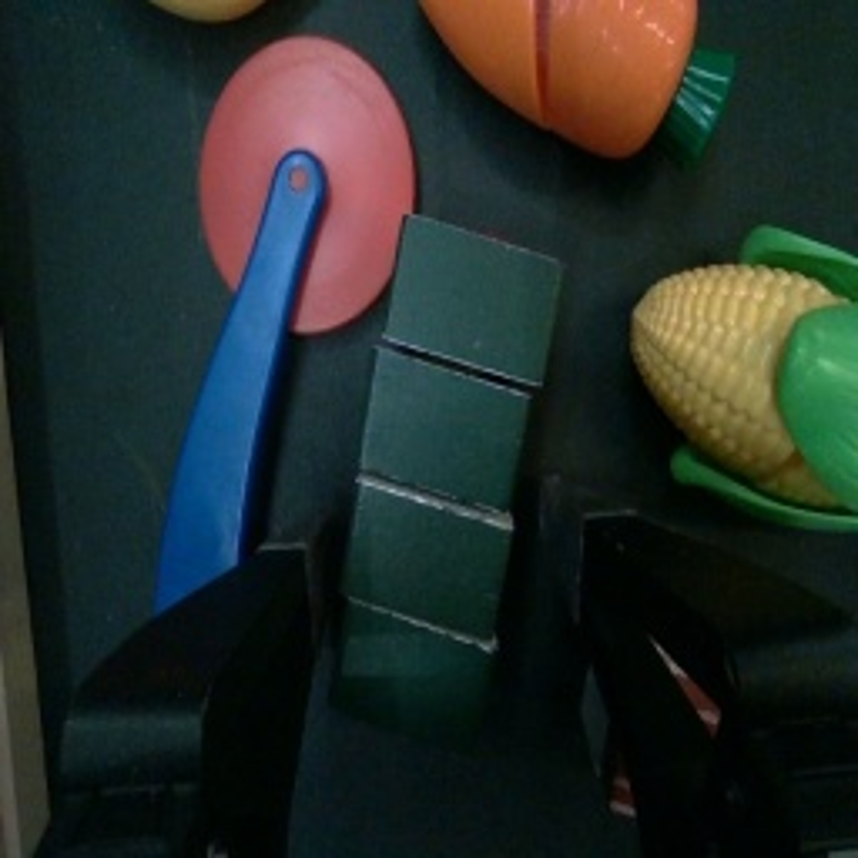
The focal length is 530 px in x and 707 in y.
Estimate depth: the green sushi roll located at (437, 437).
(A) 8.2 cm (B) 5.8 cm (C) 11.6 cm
(C)
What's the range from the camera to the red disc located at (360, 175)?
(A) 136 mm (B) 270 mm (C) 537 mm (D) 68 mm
(A)
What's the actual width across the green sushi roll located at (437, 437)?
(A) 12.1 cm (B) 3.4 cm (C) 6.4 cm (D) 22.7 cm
(B)
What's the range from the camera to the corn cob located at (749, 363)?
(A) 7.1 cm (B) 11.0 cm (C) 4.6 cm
(B)
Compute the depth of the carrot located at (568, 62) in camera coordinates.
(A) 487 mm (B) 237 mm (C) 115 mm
(C)
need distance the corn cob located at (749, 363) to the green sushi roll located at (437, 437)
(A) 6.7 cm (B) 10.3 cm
(A)
